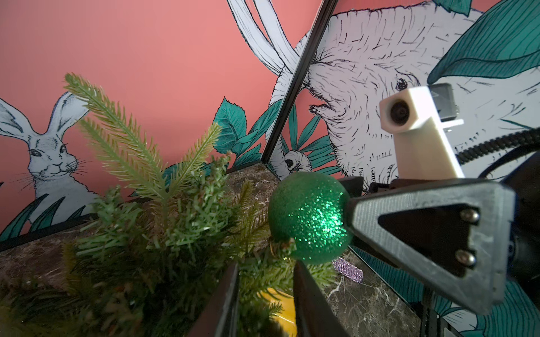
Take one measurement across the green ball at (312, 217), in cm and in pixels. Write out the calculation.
Actual size ≈ 4.4 cm
Edges: (268, 213), (343, 221)
Apparent size = √((343 − 268)² + (221 − 213)²) = 75 px
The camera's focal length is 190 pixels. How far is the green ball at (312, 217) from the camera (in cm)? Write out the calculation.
Depth = focal length × actual size ÷ apparent size = 190 × 4.4 ÷ 75 = 11.1 cm
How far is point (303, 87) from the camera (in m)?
0.721
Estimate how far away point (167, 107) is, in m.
0.450
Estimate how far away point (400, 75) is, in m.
0.516
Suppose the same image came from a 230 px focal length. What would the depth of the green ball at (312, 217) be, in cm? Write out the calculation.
Depth = focal length × actual size ÷ apparent size = 230 × 4.4 ÷ 75 = 13.5 cm
